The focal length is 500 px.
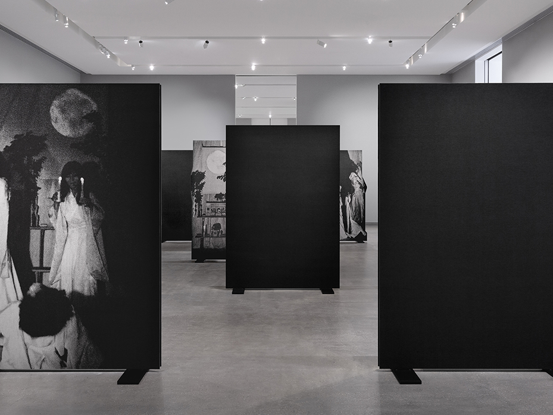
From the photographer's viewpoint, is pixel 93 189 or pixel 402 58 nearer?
pixel 93 189

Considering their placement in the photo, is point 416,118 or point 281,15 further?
point 281,15

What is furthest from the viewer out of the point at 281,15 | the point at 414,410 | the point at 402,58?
the point at 402,58

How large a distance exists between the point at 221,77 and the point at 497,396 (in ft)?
58.6

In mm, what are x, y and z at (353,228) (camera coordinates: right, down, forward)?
(2236, 607, 14665)

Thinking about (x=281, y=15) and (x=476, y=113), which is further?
(x=281, y=15)

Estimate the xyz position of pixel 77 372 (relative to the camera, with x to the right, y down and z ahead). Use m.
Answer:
(-1.63, 1.35, 4.10)

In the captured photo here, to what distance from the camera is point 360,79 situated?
19854mm

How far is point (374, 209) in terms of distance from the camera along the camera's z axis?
20.0m

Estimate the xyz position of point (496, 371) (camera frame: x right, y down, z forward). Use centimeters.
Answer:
(180, 135, 413)

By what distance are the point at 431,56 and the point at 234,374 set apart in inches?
601

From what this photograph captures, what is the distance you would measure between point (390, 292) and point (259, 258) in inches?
145

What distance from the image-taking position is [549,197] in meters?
3.93

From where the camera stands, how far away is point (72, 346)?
156 inches

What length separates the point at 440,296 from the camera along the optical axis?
156 inches

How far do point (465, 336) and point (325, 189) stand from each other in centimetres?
372

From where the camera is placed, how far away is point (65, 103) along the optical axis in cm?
381

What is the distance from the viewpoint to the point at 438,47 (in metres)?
15.6

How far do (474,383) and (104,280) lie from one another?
297 cm

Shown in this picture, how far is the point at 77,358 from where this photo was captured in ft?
13.0

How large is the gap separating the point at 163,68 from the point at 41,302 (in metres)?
16.1

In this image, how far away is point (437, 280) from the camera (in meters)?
3.96

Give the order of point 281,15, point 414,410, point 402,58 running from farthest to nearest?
point 402,58
point 281,15
point 414,410
